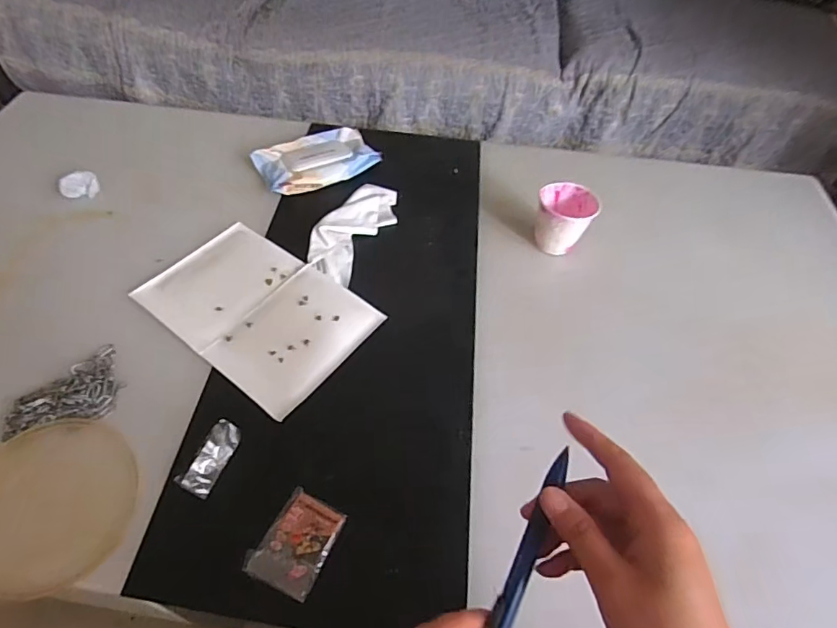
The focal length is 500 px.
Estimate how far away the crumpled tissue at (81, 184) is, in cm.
68.2
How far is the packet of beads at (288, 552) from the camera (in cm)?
43.0
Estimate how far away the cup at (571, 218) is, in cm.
63.9
